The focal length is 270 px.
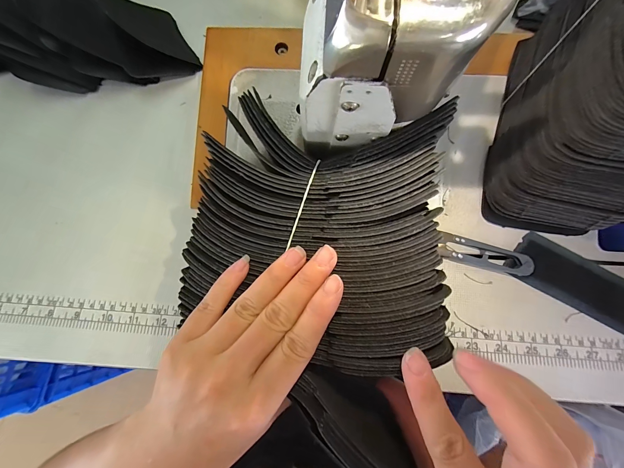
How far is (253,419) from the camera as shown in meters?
0.135

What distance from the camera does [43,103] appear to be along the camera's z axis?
306 millimetres

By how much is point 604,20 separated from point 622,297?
230 millimetres

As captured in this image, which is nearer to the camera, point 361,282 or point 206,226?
point 361,282

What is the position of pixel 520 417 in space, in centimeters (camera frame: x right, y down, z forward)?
(8.5, 7.5, 11.3)

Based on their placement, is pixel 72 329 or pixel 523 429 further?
pixel 72 329

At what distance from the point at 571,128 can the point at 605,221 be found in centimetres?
10.1

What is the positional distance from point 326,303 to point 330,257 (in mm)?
25

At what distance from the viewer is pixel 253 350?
0.144m

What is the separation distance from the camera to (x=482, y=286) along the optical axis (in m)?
0.254

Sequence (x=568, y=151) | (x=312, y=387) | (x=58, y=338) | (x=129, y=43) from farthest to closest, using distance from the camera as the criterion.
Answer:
(x=129, y=43) > (x=58, y=338) > (x=568, y=151) > (x=312, y=387)

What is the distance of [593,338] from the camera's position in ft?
0.786

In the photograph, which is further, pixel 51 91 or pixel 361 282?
pixel 51 91

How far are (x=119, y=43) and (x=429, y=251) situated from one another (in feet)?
1.204

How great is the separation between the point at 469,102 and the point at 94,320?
41.3 cm

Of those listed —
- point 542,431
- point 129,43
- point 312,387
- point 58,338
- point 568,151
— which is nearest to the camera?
point 542,431

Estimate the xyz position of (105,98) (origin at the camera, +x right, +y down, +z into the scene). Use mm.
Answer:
(-231, -151, 307)

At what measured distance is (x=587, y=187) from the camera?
197 mm

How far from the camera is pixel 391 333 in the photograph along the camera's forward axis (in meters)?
0.148

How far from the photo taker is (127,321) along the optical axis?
0.829 feet

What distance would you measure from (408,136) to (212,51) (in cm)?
24.8

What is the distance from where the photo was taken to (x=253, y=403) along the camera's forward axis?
136 mm

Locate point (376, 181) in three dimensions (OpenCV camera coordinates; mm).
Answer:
(36, -29, 151)
